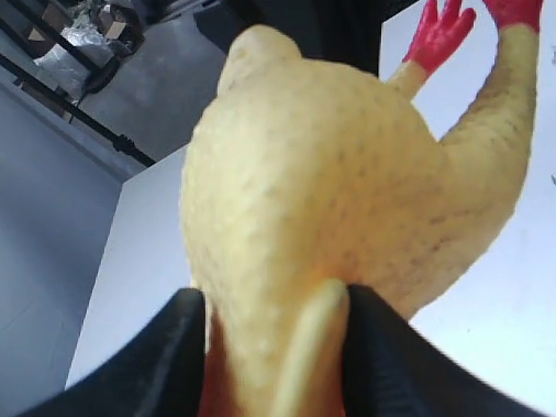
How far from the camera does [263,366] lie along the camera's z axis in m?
0.096

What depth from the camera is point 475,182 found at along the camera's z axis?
0.138 metres

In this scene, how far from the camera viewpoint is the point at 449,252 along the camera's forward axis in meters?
0.137

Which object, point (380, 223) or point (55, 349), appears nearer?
point (380, 223)

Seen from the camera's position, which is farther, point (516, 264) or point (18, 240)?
point (18, 240)

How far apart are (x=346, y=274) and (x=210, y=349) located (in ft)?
0.122

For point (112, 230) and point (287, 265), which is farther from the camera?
point (112, 230)

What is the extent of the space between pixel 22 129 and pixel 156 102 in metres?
1.879

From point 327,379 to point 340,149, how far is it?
0.044m

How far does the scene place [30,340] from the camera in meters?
0.781

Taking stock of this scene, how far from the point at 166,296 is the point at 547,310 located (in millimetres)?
411

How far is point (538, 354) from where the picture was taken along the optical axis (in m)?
0.360

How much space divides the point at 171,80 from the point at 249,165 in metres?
2.793

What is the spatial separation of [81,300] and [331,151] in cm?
83.8

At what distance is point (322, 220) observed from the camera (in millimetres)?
107

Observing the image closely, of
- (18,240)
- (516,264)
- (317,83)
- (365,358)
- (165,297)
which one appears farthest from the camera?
(18,240)

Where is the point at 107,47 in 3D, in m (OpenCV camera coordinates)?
(-1.082, -1.016, 3.418)

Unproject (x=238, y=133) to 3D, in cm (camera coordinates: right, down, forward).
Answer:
(-0.8, -1.5, 11.1)

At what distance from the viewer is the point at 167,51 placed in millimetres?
3066

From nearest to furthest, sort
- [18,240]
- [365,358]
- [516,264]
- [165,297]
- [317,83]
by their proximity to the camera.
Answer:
[365,358]
[317,83]
[516,264]
[165,297]
[18,240]

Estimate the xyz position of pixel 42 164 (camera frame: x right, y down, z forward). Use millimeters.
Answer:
(-400, -75, 917)

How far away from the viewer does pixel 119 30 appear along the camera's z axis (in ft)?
11.307

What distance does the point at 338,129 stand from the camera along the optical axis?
10.9 cm
